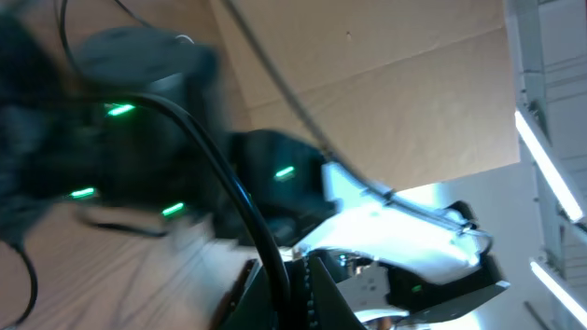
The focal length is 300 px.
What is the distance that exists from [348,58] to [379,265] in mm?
686

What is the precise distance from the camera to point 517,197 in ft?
9.41

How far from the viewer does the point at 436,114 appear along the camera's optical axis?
3.048ft

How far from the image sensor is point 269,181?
0.20 m

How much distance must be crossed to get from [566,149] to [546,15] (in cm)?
110.4

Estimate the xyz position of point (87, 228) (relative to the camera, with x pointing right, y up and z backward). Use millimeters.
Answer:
(-244, -76, -355)

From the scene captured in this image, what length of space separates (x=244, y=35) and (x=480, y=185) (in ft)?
9.19

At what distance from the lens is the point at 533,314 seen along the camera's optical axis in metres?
3.25

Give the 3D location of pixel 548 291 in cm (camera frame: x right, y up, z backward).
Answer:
(268.0, -133.1, -314.3)

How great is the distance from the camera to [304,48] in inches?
35.78

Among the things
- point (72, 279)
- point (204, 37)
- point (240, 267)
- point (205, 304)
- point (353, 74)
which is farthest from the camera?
point (353, 74)

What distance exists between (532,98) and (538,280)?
192.3 centimetres

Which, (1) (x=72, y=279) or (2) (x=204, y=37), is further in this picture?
(2) (x=204, y=37)

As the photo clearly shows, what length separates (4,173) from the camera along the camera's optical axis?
0.578 feet

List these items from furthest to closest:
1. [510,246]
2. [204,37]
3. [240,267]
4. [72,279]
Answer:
[510,246], [204,37], [240,267], [72,279]

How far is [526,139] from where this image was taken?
2376 mm

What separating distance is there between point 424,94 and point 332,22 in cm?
34.7

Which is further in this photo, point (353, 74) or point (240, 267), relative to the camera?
point (353, 74)

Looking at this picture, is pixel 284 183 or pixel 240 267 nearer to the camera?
pixel 284 183

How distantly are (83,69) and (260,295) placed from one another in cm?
13.6

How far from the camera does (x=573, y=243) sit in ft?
8.86

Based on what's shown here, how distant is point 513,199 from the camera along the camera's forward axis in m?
2.88

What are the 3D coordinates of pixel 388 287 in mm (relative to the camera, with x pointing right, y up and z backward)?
(114, -146, -359)
